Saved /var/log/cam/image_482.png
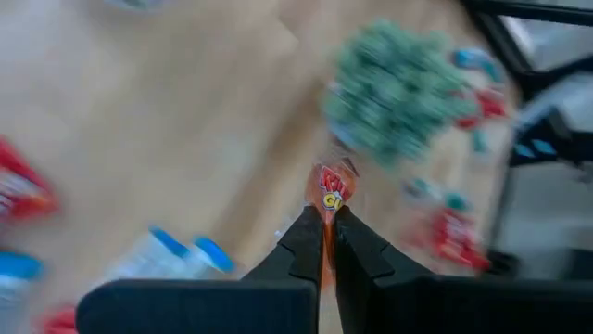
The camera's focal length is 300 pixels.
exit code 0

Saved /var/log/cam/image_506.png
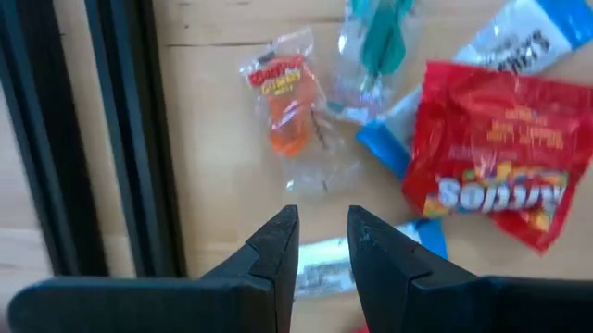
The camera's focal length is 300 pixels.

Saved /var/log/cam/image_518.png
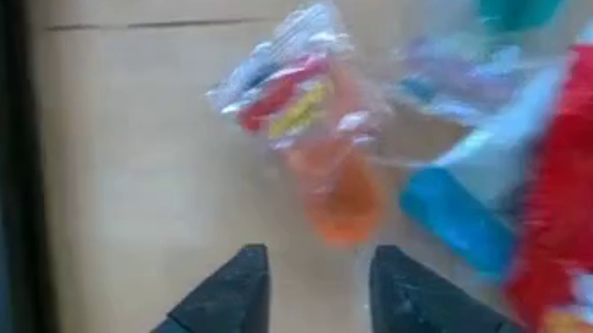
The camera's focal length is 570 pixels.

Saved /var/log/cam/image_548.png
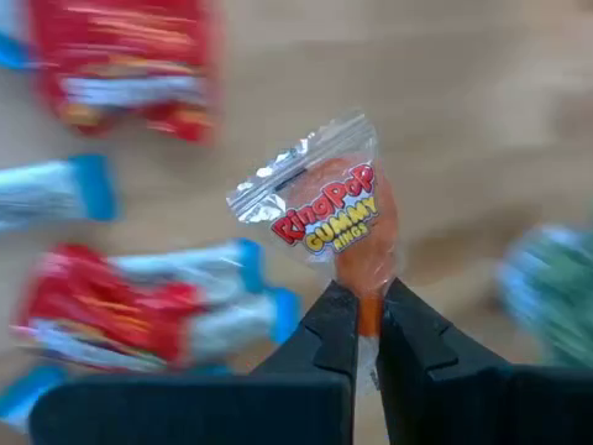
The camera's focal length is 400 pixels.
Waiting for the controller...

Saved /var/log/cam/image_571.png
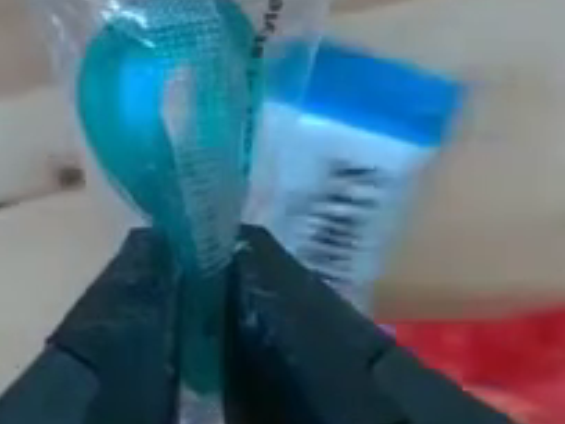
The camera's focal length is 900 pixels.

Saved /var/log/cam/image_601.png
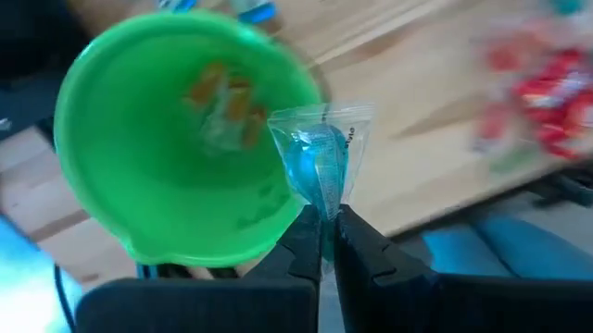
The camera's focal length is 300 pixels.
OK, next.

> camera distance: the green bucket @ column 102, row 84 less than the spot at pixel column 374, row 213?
yes
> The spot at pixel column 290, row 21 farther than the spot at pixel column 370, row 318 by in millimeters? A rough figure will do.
219mm
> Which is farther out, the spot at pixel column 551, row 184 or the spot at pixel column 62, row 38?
the spot at pixel column 551, row 184
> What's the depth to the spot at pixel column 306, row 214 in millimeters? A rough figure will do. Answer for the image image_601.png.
95mm
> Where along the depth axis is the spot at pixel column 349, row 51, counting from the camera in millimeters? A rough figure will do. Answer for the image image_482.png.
269mm
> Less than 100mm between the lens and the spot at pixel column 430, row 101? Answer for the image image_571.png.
no
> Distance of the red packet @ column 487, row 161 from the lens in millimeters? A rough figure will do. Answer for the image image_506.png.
124mm
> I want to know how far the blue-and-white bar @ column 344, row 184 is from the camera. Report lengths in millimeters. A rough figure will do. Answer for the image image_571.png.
163mm
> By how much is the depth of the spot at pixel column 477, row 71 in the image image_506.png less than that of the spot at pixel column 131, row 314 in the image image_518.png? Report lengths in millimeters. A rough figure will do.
42mm
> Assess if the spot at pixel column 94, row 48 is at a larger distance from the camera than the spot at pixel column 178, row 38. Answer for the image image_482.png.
no
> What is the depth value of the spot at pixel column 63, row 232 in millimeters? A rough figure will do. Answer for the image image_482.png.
223mm
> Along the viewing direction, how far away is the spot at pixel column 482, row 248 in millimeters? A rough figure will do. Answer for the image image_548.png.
316mm
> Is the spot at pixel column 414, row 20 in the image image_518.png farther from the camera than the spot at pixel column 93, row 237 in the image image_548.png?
no
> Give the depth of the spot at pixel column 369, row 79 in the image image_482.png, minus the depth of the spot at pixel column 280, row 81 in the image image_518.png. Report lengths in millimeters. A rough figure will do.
126mm
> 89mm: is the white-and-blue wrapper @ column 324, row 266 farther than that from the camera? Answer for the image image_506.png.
yes
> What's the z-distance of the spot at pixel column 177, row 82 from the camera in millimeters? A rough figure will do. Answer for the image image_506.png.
152mm
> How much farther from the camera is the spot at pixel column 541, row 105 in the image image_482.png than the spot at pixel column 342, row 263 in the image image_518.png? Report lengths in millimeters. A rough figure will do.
469mm
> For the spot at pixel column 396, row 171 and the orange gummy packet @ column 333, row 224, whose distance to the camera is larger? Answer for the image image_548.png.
the spot at pixel column 396, row 171
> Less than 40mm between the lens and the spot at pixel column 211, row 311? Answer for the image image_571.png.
no
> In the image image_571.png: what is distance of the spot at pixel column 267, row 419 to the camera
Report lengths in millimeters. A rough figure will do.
78mm
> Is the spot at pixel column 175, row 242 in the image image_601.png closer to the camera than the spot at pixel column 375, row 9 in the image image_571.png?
no
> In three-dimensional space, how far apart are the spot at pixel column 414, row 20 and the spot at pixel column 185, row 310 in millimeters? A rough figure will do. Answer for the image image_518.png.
93mm
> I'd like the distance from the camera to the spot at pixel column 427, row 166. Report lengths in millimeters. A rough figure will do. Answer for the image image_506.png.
130mm
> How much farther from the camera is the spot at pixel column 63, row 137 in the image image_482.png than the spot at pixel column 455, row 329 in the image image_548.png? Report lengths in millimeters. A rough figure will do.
160mm
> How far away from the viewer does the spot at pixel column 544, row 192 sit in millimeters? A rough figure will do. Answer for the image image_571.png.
177mm
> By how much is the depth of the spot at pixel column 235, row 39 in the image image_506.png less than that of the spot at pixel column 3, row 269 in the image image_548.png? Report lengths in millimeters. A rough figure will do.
58mm
